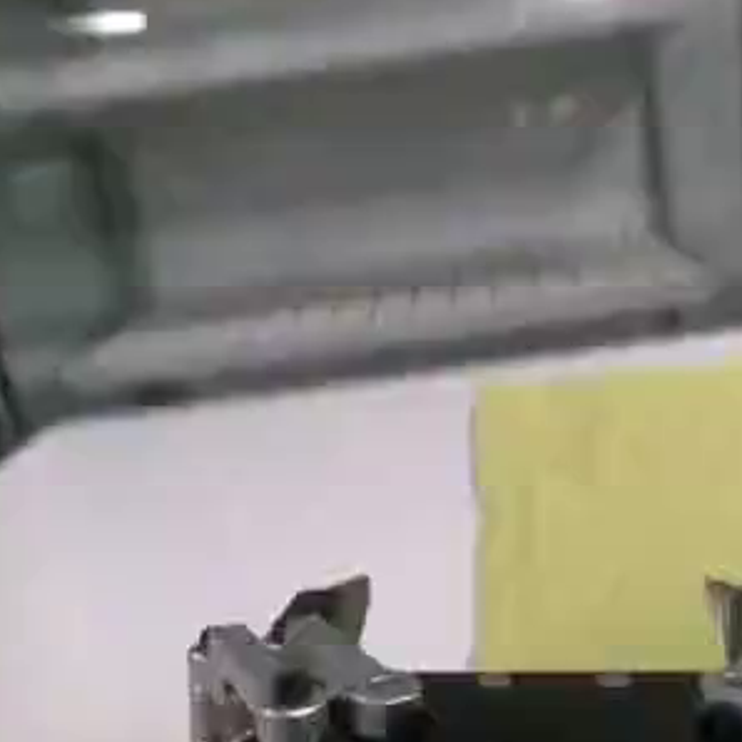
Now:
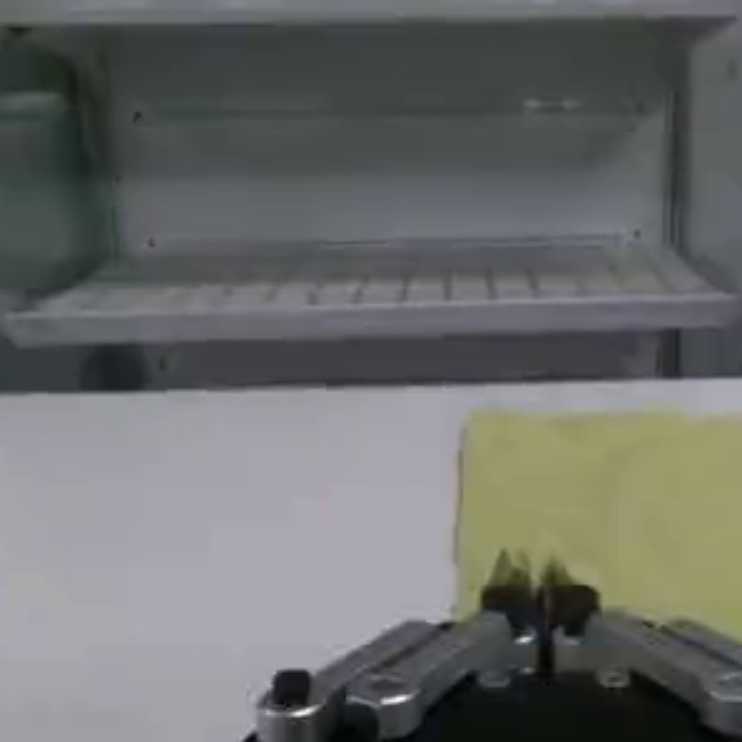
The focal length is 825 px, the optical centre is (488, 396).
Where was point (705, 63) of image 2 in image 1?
[671, 61]
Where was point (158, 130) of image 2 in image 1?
[176, 184]
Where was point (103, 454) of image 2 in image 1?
[180, 460]
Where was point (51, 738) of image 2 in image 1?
[184, 646]
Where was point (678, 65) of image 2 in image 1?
[648, 66]
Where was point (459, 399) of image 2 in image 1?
[467, 384]
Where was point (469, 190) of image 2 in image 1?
[465, 204]
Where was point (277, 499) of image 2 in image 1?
[325, 476]
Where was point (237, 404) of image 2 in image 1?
[282, 410]
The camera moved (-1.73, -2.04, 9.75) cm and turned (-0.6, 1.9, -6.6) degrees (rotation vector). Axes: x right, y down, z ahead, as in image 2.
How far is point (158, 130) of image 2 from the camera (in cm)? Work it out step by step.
In image 1: (176, 184)
Lens distortion: small
Corrected for the turn = (176, 184) rotated by (0.6, -1.9, 6.6) degrees = (171, 135)
Shift in x = 171 − 158 = 13 px
Pixels from centre = 171 − 488 = -317 px
Depth = (focal length × move right − pixels from centre × move ahead) / shift = (825 × (-1.73) − (-317) × 9.75) / 13 = (-1427.25 − (-3090.75)) / 13 = 1663.5 / 13 = 128.0 cm
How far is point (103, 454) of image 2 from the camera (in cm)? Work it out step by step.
In image 1: (180, 460)
Lens distortion: small
Corrected for the turn = (180, 460) rotated by (0.6, -1.9, 6.6) degrees = (144, 414)
Shift in x = 144 − 103 = 41 px
Pixels from centre = 144 − 488 = -344 px
Depth = (focal length × move right − pixels from centre × move ahead) / shift = (825 × (-1.73) − (-344) × 9.75) / 41 = (-1427.25 − (-3354)) / 41 = 1926.75 / 41 = 47.0 cm
